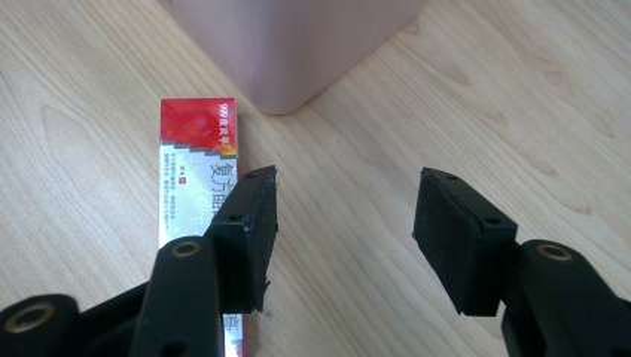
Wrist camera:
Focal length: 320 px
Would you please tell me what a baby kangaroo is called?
A joey
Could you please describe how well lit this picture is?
The scene is evenly lit and bright enough to see clearly.
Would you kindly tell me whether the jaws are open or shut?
They are open.
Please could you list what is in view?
There is a red and white box, part of a pinkish container, a pale wood-grain surface and two black gripper fingers.
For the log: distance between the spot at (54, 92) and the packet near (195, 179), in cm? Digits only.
10.9
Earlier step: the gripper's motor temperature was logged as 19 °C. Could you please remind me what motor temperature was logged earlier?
19 °C
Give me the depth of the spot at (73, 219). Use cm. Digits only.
17.6
